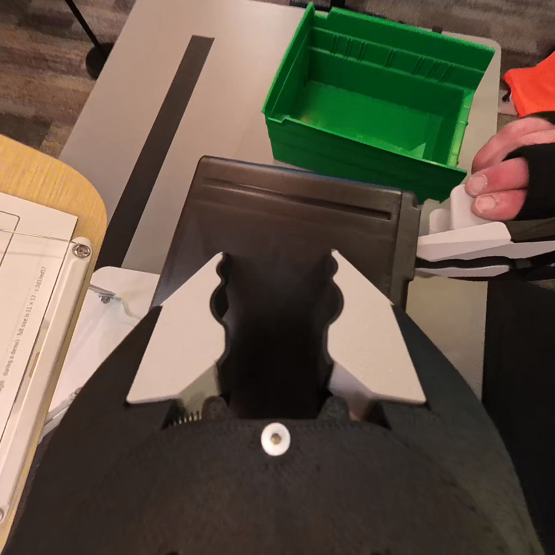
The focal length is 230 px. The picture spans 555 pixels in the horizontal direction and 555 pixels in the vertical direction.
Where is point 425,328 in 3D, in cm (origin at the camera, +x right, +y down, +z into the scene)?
(22.3, 7.7, 35.2)

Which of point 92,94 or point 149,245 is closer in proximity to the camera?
point 149,245

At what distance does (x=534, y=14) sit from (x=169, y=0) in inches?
87.30

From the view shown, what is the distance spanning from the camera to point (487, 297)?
39.5 cm

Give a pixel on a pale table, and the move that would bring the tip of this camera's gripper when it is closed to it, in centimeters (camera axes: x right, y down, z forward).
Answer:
(240, 75), offset (-7.3, -37.9, 30.3)

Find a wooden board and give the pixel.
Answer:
(45, 186)

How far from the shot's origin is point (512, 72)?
4.073 ft

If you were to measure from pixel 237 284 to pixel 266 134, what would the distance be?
383 millimetres

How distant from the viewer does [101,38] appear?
136.2cm

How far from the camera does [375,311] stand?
8.8 cm

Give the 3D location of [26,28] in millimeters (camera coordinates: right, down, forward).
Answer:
(-1493, -1482, 1386)

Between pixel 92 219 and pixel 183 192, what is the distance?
208 millimetres

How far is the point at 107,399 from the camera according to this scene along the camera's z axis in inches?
2.37

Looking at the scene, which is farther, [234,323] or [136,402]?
[234,323]

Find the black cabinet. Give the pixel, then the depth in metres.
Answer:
(285, 216), 0.160 metres

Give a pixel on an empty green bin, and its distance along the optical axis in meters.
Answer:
[369, 99], 0.437 meters

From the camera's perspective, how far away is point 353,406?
0.07 metres

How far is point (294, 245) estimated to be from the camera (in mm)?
155

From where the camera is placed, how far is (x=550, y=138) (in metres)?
0.16

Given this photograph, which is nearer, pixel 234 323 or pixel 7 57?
pixel 234 323

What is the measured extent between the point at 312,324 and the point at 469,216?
0.14m

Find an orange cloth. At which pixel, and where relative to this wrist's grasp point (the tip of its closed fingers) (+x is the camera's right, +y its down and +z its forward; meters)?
(534, 87), offset (1.334, -0.972, 1.056)
